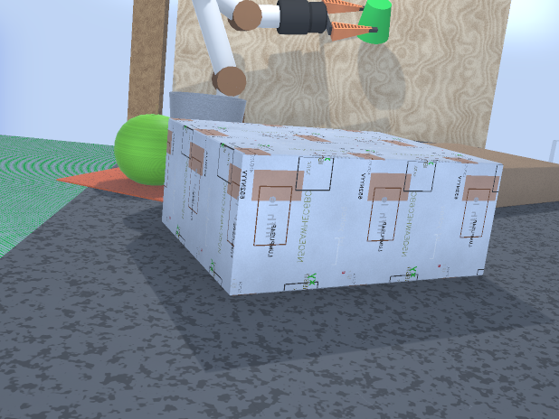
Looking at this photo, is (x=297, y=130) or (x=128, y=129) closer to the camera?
(x=297, y=130)

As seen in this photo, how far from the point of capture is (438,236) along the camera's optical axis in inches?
15.96

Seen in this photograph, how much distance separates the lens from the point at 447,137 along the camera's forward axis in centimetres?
139.6

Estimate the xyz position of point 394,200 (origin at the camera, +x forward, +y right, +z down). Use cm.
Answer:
(38.2, 7.5, -0.6)

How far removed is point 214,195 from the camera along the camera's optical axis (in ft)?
1.216

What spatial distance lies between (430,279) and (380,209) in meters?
0.073

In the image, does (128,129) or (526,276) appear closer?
(526,276)

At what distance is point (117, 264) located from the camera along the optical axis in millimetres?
382

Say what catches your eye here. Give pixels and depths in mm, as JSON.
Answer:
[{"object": "cup", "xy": [377, 19], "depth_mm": 1224}, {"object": "box", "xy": [324, 206], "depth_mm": 360}]

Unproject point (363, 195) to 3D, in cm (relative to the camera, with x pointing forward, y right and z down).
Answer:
(37.0, 5.3, -0.9)

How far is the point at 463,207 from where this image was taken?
409 millimetres

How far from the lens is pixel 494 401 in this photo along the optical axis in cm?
26.1

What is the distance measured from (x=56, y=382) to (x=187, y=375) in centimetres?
5.2

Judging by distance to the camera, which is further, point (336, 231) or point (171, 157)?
point (171, 157)

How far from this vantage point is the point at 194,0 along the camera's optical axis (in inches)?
44.78

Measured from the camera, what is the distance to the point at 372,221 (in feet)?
1.241

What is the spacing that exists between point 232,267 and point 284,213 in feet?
0.143

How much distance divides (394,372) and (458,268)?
16.5cm
